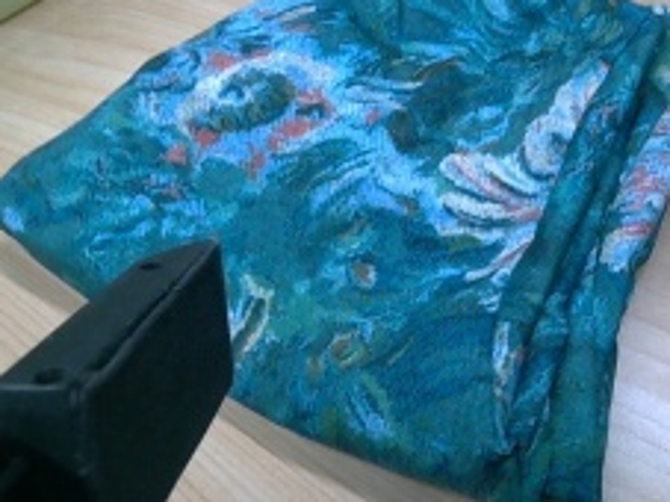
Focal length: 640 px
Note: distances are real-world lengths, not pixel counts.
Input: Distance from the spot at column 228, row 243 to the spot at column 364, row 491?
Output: 3.5 inches
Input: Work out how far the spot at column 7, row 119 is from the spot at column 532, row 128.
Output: 8.5 inches
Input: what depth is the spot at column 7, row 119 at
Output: 11.3 inches
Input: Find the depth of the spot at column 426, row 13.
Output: 10.4 inches
